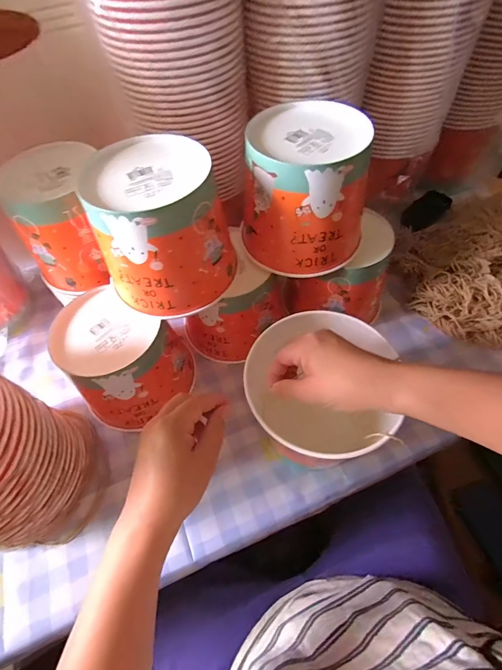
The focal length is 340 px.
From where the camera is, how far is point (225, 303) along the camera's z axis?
42.1 cm

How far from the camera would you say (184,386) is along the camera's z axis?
476 millimetres

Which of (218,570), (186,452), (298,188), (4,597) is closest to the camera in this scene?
(186,452)

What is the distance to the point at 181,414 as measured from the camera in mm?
291

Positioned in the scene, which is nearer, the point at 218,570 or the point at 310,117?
the point at 310,117

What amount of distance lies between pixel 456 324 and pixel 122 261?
0.472m

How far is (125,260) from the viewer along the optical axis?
0.341m

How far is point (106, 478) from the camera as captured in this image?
0.444 meters

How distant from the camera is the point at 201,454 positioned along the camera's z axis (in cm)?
29.3

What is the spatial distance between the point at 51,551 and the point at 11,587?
0.155 ft

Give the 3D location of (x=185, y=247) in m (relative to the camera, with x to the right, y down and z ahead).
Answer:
(-0.065, -0.087, 0.336)

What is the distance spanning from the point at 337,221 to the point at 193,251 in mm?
160

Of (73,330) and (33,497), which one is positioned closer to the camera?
(33,497)

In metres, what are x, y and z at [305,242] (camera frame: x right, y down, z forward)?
(0.062, -0.105, 0.386)

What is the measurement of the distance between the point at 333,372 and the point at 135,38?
39.1 centimetres

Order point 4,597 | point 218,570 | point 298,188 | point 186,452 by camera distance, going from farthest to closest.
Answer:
point 218,570 > point 4,597 > point 298,188 > point 186,452

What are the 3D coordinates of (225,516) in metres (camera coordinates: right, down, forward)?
(-0.030, 0.217, 0.404)

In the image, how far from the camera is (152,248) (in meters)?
0.325

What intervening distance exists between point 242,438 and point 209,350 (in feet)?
0.463

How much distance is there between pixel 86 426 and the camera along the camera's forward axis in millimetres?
480

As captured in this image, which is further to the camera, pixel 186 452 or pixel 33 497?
pixel 33 497

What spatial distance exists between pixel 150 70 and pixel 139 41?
0.086 feet

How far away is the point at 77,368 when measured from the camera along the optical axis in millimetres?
372
